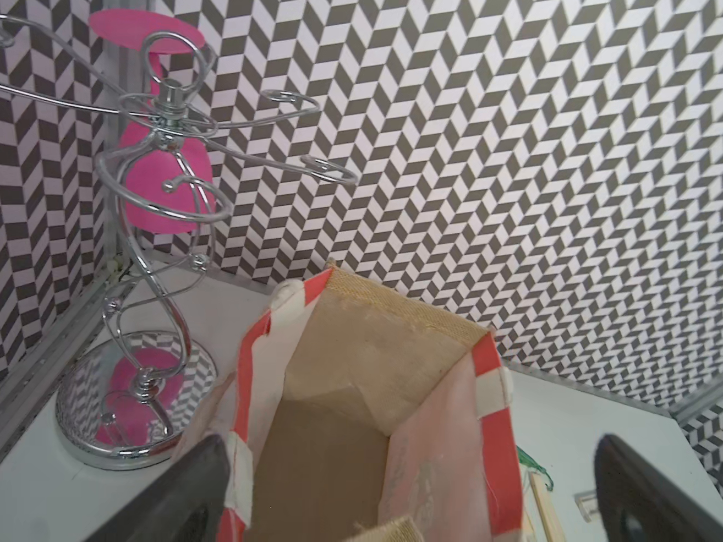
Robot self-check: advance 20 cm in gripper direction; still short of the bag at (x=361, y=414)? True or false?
true
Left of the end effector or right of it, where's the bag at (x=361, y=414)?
left
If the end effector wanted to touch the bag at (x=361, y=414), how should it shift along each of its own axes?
4.3 cm left; 33.4 cm down; 27.5 cm forward
